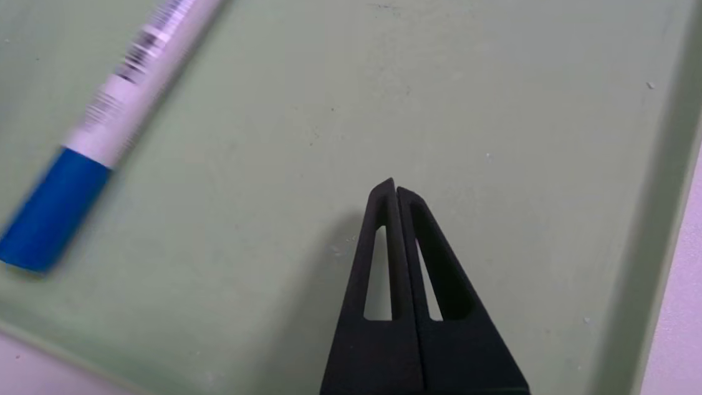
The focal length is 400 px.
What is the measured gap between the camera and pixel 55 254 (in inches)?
5.34

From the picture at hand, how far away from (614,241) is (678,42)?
0.089 meters

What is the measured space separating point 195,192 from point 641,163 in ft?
0.535

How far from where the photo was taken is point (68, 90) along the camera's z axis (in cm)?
15.5

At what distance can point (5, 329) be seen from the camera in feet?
0.440

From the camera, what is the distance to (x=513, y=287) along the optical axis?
0.439ft

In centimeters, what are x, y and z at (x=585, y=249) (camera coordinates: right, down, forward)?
(8.2, 1.8, 13.7)

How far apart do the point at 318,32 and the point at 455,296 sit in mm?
119

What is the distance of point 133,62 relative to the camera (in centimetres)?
14.9

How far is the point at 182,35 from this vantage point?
155 millimetres

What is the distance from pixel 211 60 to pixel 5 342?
0.391 feet

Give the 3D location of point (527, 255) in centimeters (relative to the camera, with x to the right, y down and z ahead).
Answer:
(6.1, 2.0, 13.7)

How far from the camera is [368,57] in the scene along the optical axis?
6.20 inches

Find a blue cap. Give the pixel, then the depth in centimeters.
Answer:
[54, 210], 13.3 centimeters

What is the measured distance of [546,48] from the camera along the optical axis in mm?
158

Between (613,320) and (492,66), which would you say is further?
(492,66)

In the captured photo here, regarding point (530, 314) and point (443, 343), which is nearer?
point (443, 343)

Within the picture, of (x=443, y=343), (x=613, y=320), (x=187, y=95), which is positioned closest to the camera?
(x=443, y=343)
